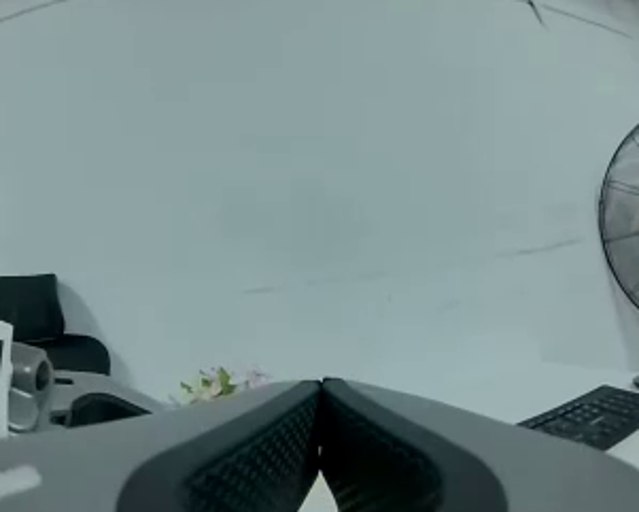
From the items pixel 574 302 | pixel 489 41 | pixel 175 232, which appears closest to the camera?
pixel 175 232

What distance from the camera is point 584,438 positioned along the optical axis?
0.320m

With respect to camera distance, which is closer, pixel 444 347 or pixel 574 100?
pixel 444 347

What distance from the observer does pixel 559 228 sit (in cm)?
81.9

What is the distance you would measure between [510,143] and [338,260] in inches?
25.42

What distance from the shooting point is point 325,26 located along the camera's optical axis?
2.760 feet

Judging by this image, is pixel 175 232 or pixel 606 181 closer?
pixel 175 232

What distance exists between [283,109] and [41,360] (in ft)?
2.518

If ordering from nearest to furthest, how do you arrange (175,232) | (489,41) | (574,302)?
(175,232) < (574,302) < (489,41)

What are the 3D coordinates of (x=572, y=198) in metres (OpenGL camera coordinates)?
(0.799, 0.170, -0.843)

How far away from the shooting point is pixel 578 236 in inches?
32.41

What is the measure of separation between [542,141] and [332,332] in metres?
0.884

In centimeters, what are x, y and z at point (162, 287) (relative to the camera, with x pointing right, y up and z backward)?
(-35.4, -7.5, -68.5)

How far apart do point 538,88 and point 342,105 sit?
738 mm

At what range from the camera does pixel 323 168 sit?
0.768 meters

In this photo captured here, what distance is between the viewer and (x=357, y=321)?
721mm

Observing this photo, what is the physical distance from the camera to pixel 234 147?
0.753 meters

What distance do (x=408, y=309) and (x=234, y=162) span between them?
54.6cm

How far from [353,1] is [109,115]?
33.10 inches

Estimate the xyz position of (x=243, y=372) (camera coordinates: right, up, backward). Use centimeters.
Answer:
(-14.0, -21.5, -56.8)

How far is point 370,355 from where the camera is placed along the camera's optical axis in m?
0.711

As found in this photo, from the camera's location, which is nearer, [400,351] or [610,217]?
[400,351]

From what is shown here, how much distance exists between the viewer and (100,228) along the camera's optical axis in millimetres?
687
